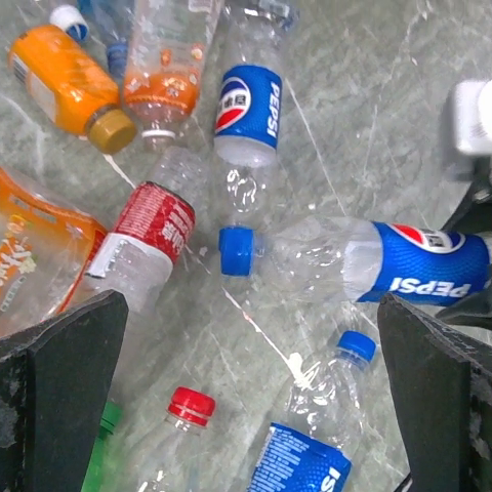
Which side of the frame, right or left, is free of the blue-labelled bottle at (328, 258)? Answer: left
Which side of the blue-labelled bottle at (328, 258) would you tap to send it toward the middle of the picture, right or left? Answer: right
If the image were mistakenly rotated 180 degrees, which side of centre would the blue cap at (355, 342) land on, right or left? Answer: left
